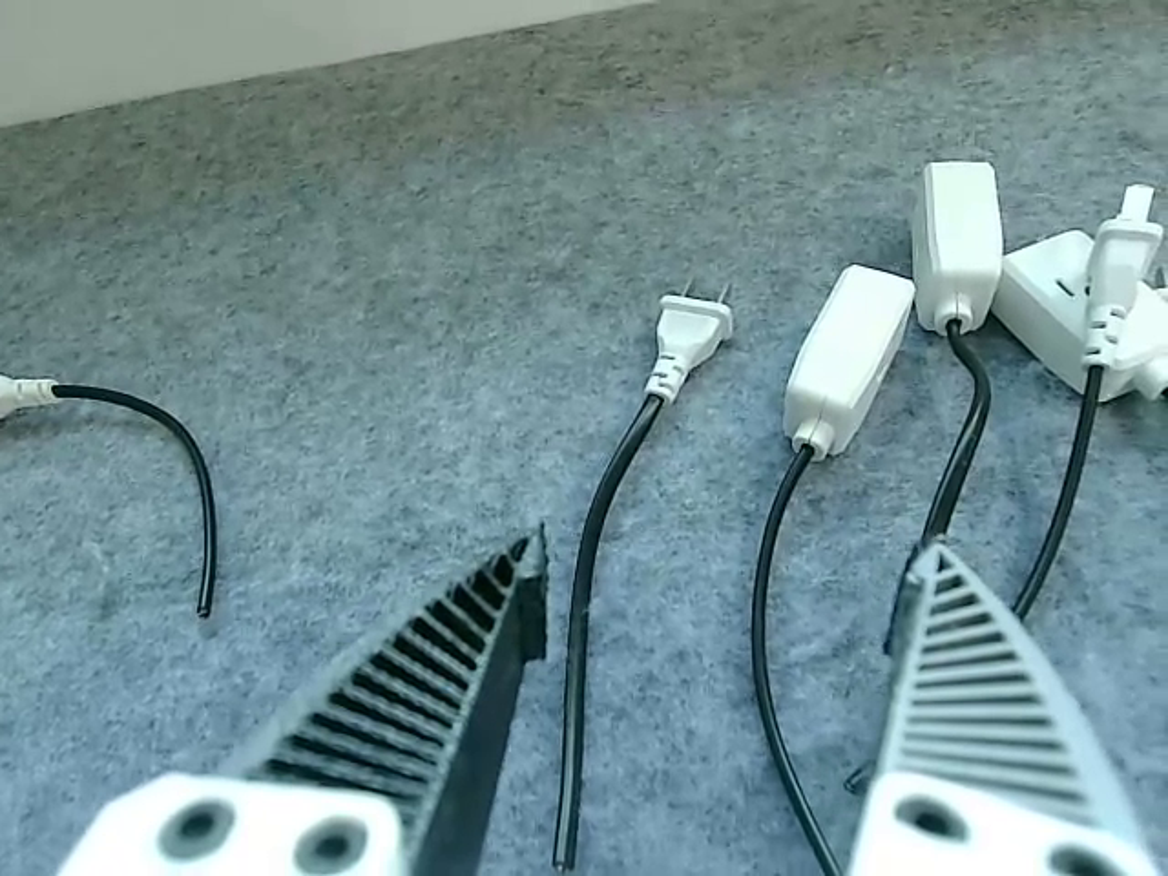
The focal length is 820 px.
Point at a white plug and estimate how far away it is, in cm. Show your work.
Pixel: (858, 333)
Endpoints: (802, 446), (885, 275)
Apparent size = √((885 - 802)² + (446 - 275)²) = 190 px
Actual size ≈ 5.4 cm
Distance from the camera = focal length × actual size / apparent size = 820 × 5.4 / 190 = 23.3 cm
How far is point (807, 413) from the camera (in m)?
0.220
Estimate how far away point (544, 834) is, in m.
0.184
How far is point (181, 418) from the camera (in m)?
0.279
